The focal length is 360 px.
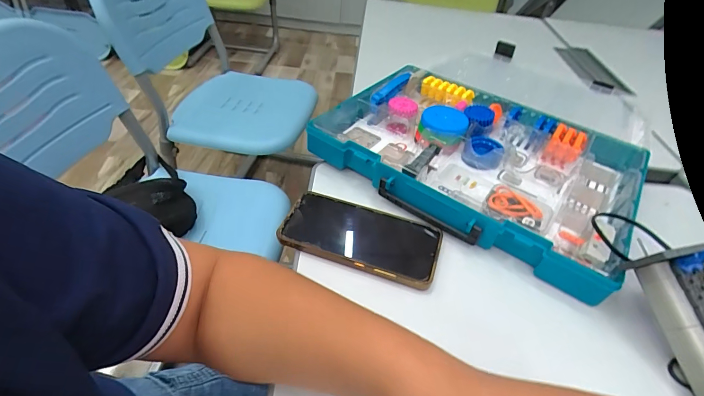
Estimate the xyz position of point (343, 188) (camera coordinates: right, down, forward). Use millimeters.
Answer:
(-11, -11, 441)

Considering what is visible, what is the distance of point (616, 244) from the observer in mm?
333

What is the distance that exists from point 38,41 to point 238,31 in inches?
64.15

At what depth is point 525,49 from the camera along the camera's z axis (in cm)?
71.7

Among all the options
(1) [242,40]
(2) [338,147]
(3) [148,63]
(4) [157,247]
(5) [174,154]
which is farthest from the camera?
(1) [242,40]

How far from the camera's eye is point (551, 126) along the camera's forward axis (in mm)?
463

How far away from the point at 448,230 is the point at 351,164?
14.1cm

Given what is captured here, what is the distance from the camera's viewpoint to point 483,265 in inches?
14.22

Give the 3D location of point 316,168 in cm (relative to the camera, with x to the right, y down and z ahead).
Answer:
(-4.4, -3.6, 44.9)

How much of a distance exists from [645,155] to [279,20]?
2005 mm

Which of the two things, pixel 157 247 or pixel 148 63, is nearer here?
pixel 157 247

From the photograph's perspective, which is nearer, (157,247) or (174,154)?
(157,247)

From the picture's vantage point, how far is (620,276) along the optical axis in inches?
12.06

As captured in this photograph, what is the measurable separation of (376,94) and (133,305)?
0.38 m

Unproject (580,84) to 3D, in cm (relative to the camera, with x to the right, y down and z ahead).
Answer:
(40.5, -20.1, 63.8)

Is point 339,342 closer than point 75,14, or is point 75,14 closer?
point 339,342

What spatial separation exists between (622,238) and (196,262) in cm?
38.3

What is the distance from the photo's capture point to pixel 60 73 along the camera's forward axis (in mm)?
600

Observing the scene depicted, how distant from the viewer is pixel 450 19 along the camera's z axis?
2.916 feet

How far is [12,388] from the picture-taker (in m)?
0.15

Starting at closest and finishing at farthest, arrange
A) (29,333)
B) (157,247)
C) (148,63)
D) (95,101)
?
(29,333)
(157,247)
(95,101)
(148,63)

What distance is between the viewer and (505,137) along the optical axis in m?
0.49

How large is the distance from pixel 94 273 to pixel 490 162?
403mm
